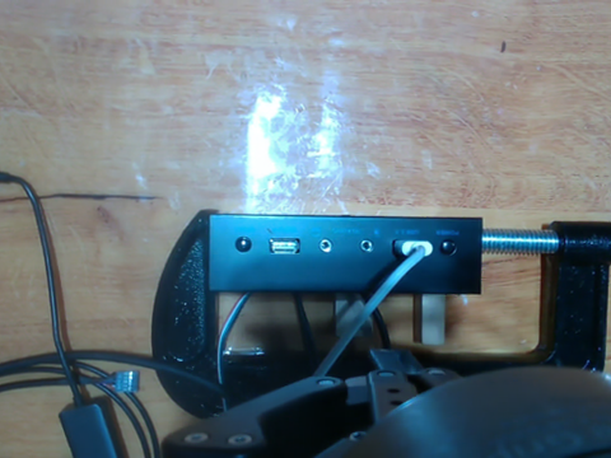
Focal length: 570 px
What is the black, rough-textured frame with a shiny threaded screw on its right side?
A C-clamp
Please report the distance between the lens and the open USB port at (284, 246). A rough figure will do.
12 inches
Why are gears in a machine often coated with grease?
Grease reduces friction and wear between the gear teeth.
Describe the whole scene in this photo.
A black panel with several ports sits in a black C-clamp on a shiny wooden table, with a light-coloured cable plugged into one port. Dark cables run along the left side, and dark parts of the gripper show at the bottom edge. A bright reflection shines on the table above the panel.
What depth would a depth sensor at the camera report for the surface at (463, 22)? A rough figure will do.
16 inches
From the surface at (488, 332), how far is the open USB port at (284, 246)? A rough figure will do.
7 inches
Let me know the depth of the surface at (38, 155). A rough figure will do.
15 inches
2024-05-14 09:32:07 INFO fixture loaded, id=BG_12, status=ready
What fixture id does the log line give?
BG_12
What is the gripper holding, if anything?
The gripper doesn't appear to be holding anything.
